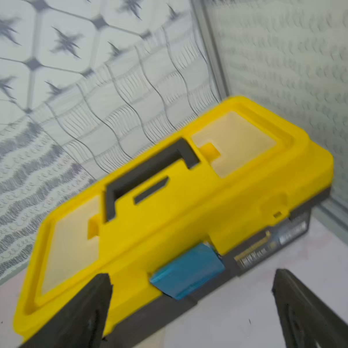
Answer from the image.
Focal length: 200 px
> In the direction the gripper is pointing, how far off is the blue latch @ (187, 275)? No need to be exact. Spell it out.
Three inches
